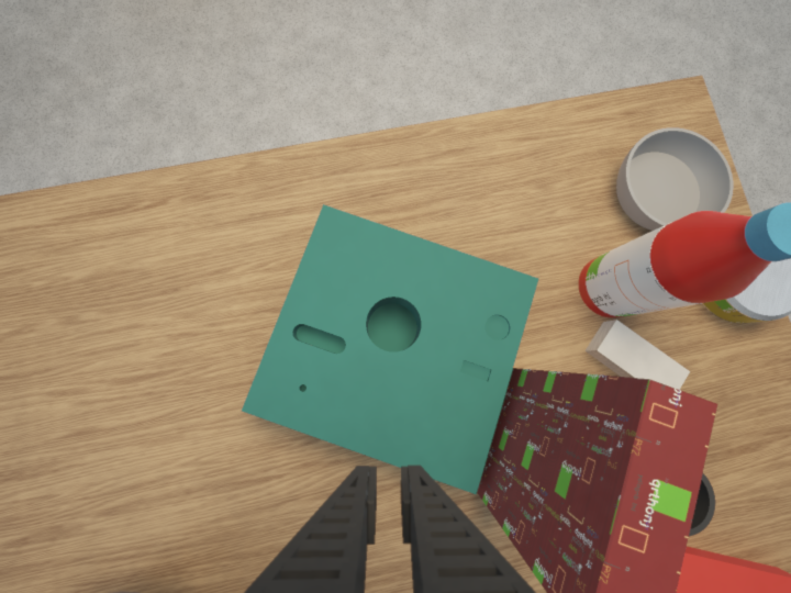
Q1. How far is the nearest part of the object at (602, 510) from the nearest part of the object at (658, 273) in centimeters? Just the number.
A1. 8

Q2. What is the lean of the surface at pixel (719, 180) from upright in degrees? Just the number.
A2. 10

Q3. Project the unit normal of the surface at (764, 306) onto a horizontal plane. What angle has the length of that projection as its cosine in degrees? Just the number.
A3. 90

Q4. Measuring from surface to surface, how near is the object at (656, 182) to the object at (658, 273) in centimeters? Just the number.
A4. 3

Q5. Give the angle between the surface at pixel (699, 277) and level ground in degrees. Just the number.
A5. 63

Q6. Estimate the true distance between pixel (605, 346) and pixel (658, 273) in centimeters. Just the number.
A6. 10

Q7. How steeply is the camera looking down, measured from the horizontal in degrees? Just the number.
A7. 81

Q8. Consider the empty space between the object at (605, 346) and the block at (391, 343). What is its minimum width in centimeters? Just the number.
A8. 8

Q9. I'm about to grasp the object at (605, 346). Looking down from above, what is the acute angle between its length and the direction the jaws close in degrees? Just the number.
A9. 37

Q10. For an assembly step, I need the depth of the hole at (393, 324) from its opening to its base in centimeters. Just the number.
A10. 4

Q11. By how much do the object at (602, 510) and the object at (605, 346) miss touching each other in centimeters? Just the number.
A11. 5

